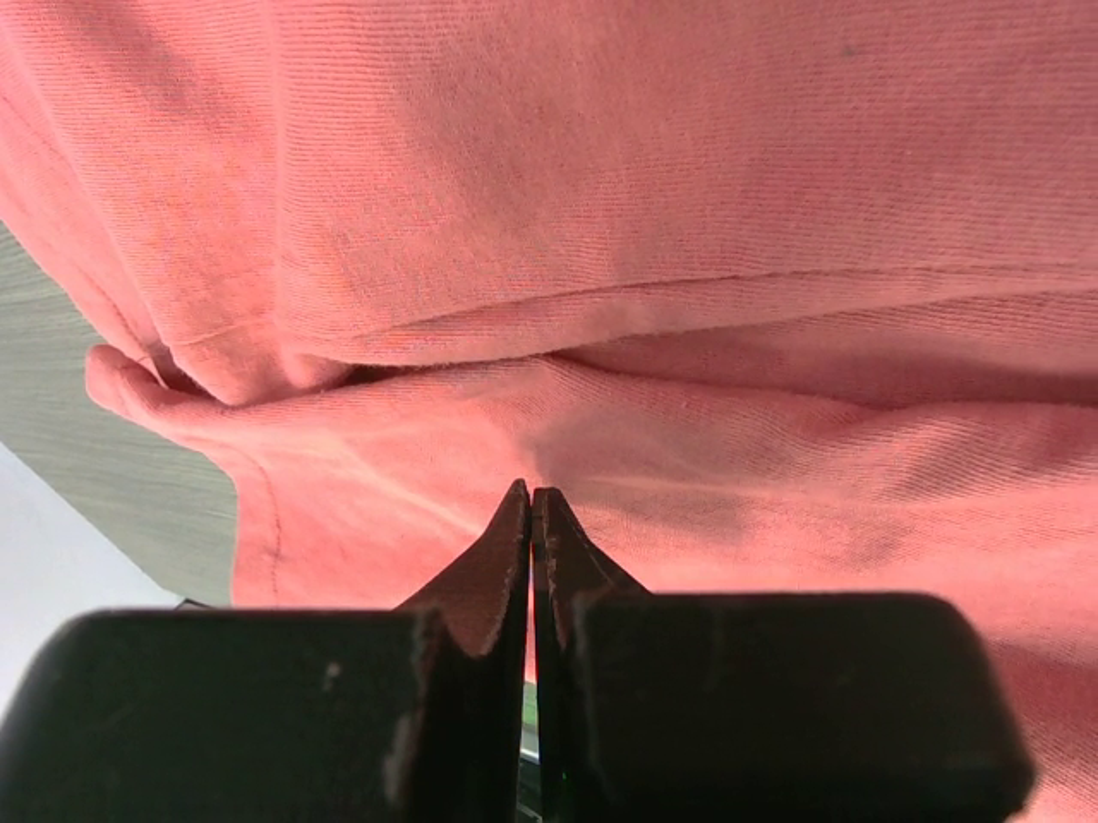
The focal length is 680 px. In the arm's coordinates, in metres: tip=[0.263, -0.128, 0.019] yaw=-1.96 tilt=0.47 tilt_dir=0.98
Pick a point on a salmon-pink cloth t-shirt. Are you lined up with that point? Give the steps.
Salmon-pink cloth t-shirt: at (738, 270)
Where the gripper would land: (542, 486)
Offset right in the picture ≈ 0.032 m
Offset up in the picture ≈ 0.068 m
Picture right, in the arm's axes = (cos(yaw), sin(yaw)) = (cos(-1.96), sin(-1.96)) = (-0.379, -0.925)
Picture up, in the arm's axes = (-sin(yaw), cos(yaw)) = (0.925, -0.379)
Move = offset right × picture right + offset up × picture up = 0.032 × (-0.379, -0.925) + 0.068 × (0.925, -0.379) = (0.051, -0.055) m
New position = tip + move = (0.263, -0.128) + (0.051, -0.055) = (0.314, -0.183) m
Distance to move = √(0.051² + (-0.055)²) = 0.075 m
Lined up (within 0.02 m)? 0.075 ≥ 0.02, so no
